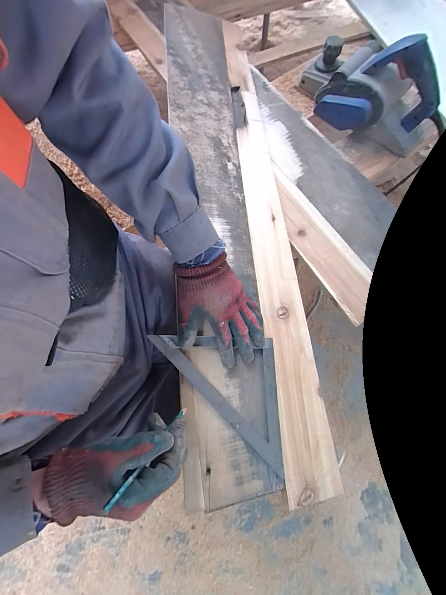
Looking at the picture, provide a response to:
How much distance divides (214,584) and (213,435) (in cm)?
94.2

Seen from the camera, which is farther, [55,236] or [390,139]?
[390,139]

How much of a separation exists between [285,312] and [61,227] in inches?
14.36

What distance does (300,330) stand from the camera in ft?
1.511

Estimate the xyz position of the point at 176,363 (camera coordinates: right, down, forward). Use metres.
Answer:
(-0.069, 0.100, 0.375)

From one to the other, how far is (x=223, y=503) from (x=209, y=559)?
0.829 metres

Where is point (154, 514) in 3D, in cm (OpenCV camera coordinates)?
(-24.8, 78.6, 89.7)

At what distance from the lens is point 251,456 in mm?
377

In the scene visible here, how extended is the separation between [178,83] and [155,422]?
0.656 meters

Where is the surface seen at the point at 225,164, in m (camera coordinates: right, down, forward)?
(0.006, -0.277, 0.514)

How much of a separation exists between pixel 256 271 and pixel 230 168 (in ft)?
0.752

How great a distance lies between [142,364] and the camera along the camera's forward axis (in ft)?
1.269

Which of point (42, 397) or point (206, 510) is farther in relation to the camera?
point (206, 510)

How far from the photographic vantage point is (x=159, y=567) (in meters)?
0.872

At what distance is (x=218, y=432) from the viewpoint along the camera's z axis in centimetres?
37.1

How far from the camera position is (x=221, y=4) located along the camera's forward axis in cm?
71.9

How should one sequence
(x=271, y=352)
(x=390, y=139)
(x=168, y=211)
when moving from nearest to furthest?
(x=168, y=211) → (x=271, y=352) → (x=390, y=139)

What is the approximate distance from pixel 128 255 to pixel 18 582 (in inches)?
50.60

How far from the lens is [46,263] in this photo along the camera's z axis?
0.693 feet

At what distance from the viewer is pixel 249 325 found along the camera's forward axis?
40.0cm

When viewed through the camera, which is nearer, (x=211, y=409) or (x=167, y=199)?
(x=167, y=199)

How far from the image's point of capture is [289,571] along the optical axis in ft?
2.870

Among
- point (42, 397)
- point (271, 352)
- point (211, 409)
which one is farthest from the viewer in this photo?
point (271, 352)
